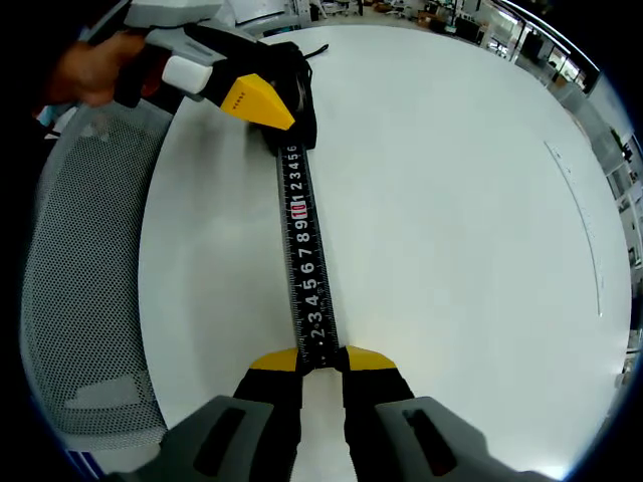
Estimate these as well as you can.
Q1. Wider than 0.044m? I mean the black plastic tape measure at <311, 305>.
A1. no

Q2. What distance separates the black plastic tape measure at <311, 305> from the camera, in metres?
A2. The camera is separated from the black plastic tape measure at <311, 305> by 0.12m.

